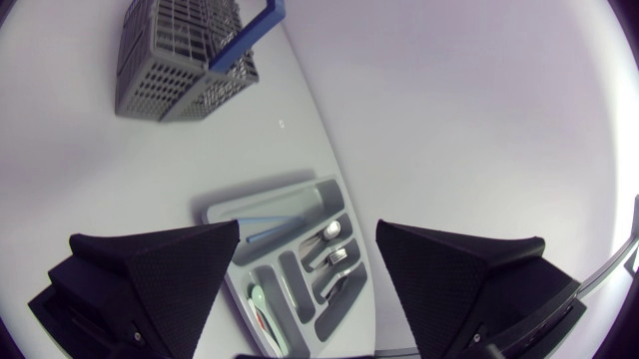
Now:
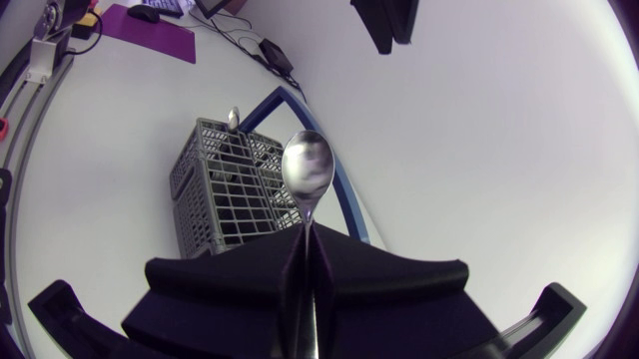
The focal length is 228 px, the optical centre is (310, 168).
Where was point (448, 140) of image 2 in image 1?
[405, 43]
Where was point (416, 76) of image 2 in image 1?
out of view
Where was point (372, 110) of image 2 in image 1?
[334, 7]
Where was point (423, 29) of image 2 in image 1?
out of view
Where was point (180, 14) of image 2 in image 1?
out of view
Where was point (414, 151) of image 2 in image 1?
[368, 47]
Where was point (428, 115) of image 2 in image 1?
[389, 19]
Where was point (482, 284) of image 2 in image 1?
[424, 193]
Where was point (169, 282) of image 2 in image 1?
on the gripper
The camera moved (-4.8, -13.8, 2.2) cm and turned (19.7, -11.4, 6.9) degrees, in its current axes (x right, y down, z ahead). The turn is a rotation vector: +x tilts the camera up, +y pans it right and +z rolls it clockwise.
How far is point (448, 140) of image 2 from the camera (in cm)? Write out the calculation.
Same point in image 1: (405, 43)
Lens distortion: too large to triangulate
Depth by eye ~ 62.8 cm
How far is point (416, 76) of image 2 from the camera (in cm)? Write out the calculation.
Same point in image 1: out of view, so can't triangulate
Depth by eye ~ 71.0 cm
